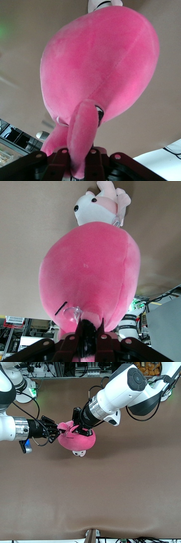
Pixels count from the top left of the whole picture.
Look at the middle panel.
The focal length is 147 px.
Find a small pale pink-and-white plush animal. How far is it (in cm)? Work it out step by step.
Pixel: (96, 207)
Edges: (76, 202), (129, 204)
Span in the image = sqrt((129 - 76)^2 + (204 - 202)^2) = 53 px
Actual span: about 11.5 cm
Depth = focal length * actual span / span in the image = 147 * 11.5 / 53 = 31.9 cm
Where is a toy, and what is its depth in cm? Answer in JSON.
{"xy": [89, 267], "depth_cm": 16.3}
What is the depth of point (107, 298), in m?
0.151
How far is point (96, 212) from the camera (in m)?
0.306
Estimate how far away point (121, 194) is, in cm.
30.3
